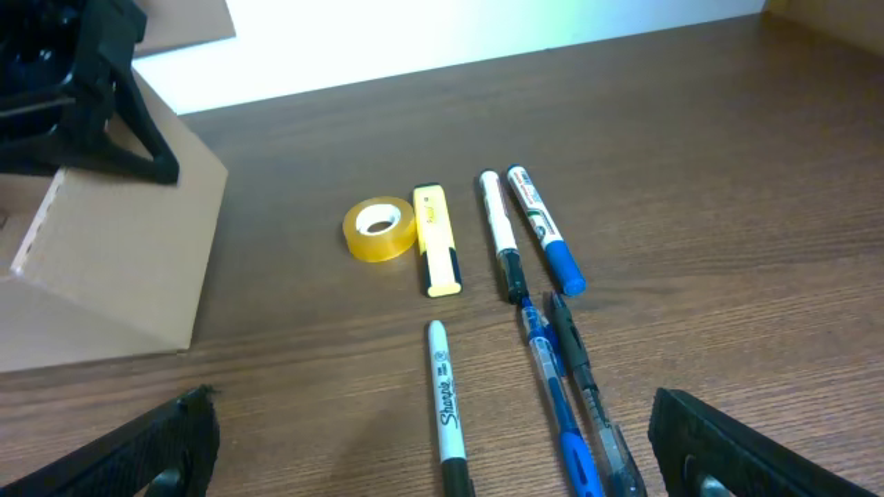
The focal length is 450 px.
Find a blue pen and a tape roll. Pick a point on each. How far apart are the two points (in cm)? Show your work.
Blue pen: pixel (560, 257), depth ~ 29.6 cm
Tape roll: pixel (376, 246), depth ~ 32.7 cm
Gap in the image plane ~ 12.6 cm
Depth gap = 32.7 - 29.6 = 3.1 cm
Distance = sqrt(gap in the image plane**2 + depth gap**2) = sqrt(12.6**2 + 3.1**2) = 13.0 cm
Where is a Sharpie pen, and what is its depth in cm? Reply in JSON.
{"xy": [495, 206], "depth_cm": 34.3}
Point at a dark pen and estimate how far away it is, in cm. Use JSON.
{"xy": [615, 443], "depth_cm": 21.6}
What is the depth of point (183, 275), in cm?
27.7
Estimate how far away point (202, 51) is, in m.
0.529
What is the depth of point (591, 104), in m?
0.471
